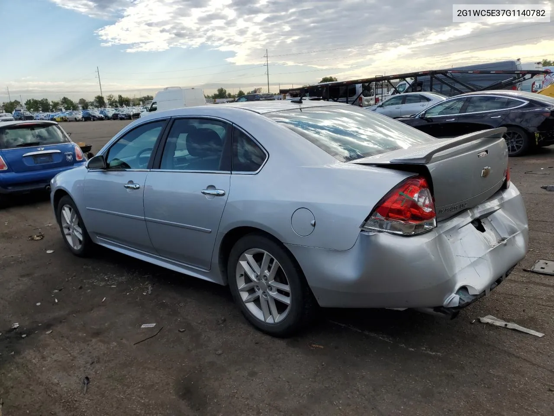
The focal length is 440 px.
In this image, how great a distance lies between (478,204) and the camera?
291 centimetres

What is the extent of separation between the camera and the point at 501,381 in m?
2.51

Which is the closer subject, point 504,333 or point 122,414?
point 122,414

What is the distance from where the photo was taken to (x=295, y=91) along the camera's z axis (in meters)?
20.2

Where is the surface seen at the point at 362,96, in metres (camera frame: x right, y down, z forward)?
(4.20, -5.48, 21.91)

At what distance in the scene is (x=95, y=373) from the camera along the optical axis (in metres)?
2.90

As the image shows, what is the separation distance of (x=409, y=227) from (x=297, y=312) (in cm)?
95

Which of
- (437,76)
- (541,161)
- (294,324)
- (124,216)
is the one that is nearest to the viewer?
(294,324)

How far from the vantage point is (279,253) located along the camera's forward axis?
113 inches

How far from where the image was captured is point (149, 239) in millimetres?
3934

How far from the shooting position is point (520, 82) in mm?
17000

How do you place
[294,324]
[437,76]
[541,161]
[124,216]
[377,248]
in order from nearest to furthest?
1. [377,248]
2. [294,324]
3. [124,216]
4. [541,161]
5. [437,76]

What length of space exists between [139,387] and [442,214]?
210 centimetres

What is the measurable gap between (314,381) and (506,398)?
104 cm

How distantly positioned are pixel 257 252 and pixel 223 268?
45 cm

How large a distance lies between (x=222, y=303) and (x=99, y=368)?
113 cm

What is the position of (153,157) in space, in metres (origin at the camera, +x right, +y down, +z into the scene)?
(-1.08, -0.45, 3.91)

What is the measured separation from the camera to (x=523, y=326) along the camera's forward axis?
9.96ft

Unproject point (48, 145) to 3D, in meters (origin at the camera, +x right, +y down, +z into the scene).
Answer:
(-4.42, -1.21, 8.59)

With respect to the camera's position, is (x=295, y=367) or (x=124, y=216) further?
(x=124, y=216)

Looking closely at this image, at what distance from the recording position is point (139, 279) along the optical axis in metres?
4.44

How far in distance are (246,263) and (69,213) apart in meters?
2.95

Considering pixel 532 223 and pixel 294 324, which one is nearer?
pixel 294 324
